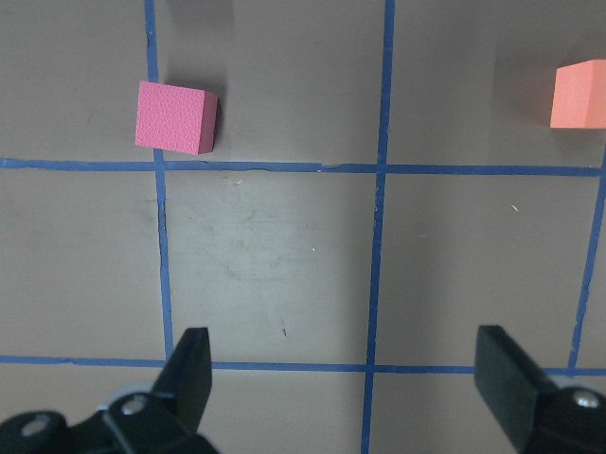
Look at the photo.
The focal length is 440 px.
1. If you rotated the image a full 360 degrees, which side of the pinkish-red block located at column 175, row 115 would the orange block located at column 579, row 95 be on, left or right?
Right.
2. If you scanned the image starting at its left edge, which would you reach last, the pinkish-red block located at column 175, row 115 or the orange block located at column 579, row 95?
The orange block.
